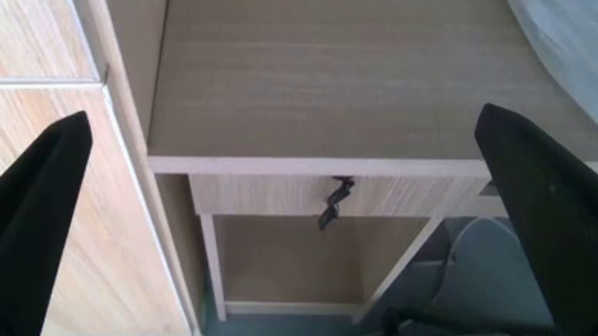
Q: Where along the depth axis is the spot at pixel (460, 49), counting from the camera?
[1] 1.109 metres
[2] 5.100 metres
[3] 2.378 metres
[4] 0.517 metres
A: [4] 0.517 metres
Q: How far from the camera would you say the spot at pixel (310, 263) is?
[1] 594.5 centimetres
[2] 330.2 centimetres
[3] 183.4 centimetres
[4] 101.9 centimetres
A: [4] 101.9 centimetres
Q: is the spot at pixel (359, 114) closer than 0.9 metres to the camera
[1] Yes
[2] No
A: [1] Yes
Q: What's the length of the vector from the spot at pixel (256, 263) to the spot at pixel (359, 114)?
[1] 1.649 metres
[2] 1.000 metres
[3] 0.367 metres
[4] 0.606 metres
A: [4] 0.606 metres
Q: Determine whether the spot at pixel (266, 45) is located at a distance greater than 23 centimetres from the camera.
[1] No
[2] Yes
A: [2] Yes
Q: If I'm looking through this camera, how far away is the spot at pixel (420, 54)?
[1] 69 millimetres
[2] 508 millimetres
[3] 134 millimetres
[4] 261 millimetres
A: [2] 508 millimetres
